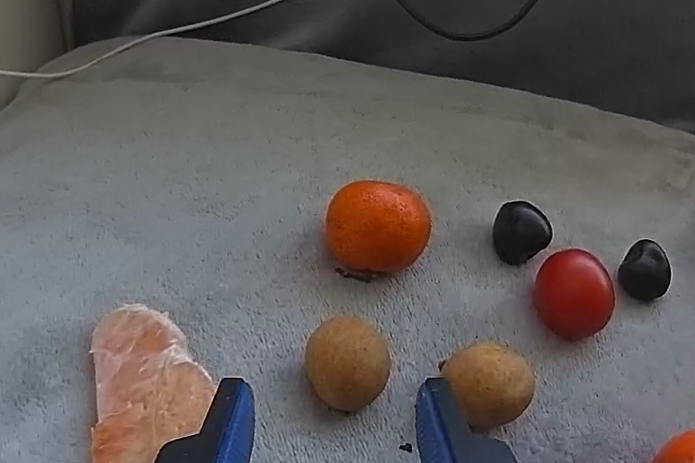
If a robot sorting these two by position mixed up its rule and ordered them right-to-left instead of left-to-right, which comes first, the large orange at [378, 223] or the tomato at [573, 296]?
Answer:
The tomato
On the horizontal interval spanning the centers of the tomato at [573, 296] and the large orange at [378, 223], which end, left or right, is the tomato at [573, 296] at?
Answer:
Right
